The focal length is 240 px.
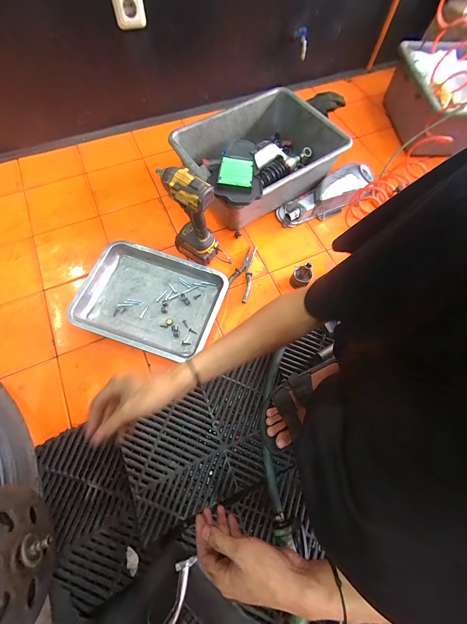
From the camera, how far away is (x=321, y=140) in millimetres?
762

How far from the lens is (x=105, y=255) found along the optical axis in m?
0.644

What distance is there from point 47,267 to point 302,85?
1178mm

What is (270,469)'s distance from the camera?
512 mm

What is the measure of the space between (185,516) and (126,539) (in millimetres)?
120

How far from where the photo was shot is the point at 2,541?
0.728 ft

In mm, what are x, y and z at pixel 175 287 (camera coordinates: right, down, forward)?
(-161, -68, 665)

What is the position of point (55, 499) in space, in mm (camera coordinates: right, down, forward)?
(-363, 381, 486)

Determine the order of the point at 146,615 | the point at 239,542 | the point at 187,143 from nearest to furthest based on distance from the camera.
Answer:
1. the point at 239,542
2. the point at 146,615
3. the point at 187,143

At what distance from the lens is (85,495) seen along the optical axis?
49.2cm

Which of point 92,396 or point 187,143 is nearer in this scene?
point 92,396

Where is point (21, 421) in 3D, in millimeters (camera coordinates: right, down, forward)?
(-404, 207, 453)

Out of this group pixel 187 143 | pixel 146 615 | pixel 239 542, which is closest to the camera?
pixel 239 542

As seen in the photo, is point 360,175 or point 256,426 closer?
point 256,426

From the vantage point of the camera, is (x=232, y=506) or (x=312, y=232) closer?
(x=232, y=506)

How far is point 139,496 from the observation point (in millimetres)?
483

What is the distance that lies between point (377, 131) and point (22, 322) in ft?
4.323

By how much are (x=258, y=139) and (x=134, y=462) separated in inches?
41.70

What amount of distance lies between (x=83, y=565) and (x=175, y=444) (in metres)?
0.257

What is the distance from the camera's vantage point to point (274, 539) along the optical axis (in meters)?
0.452

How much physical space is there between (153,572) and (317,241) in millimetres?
867

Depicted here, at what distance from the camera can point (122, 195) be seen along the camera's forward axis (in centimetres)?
79.8

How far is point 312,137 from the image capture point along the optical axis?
2.536 ft
